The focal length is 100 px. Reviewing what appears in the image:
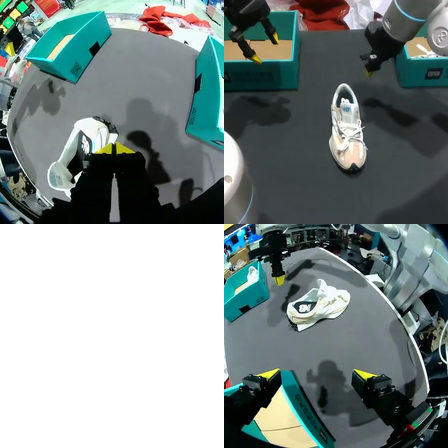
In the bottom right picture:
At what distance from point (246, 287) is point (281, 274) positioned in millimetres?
242

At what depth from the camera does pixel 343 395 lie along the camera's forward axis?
318 millimetres

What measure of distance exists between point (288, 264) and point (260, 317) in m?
0.509

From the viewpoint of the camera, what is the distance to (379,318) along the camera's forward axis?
1.525ft

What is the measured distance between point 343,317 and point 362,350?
0.543 feet

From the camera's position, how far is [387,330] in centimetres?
44.8

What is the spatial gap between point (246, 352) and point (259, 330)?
12.4cm

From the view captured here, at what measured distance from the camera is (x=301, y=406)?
0.214 meters

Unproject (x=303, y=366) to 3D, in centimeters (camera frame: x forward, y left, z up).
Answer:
(33.3, 11.5, -11.2)

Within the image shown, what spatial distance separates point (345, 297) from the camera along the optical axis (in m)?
0.400

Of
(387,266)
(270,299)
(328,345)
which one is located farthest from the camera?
(387,266)

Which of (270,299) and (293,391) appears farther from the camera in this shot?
(270,299)

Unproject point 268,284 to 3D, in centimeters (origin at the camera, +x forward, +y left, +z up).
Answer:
(45.4, 41.9, 33.9)

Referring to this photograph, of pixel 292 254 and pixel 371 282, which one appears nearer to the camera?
pixel 371 282

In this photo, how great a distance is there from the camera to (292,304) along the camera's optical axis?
299 millimetres

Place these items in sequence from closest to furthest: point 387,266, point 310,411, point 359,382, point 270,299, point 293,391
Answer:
point 359,382 → point 293,391 → point 310,411 → point 270,299 → point 387,266

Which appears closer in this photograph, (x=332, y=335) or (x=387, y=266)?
(x=332, y=335)

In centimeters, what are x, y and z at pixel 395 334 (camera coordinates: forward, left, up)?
(44.8, -31.0, 0.5)

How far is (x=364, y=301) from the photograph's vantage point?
49.0cm

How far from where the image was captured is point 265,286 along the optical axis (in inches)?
15.98

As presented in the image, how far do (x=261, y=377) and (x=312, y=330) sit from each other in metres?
0.331

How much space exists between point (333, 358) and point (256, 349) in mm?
327

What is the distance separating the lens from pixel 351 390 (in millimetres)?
328
